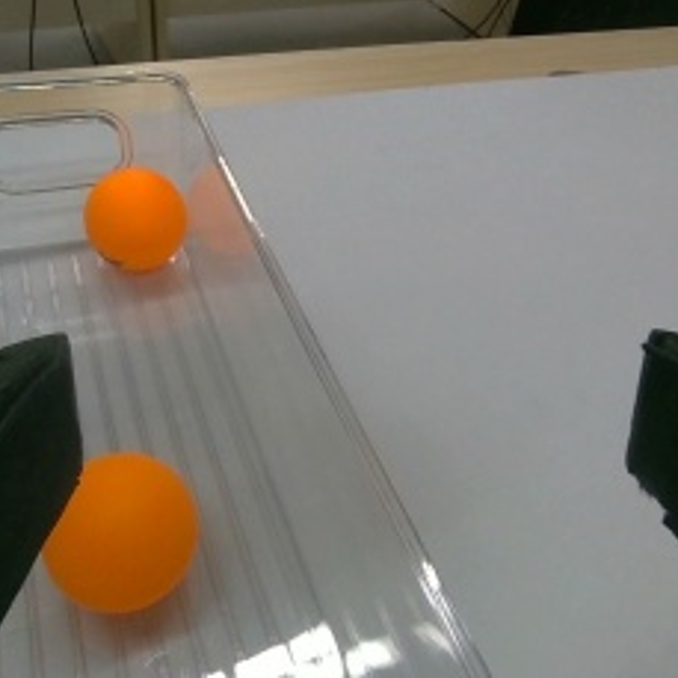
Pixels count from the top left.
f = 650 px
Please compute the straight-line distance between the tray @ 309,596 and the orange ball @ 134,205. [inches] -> Looks like 5.9 inches.
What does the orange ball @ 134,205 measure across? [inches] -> Around 1.5 inches across.
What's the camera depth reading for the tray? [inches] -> Estimated at 7.4 inches.
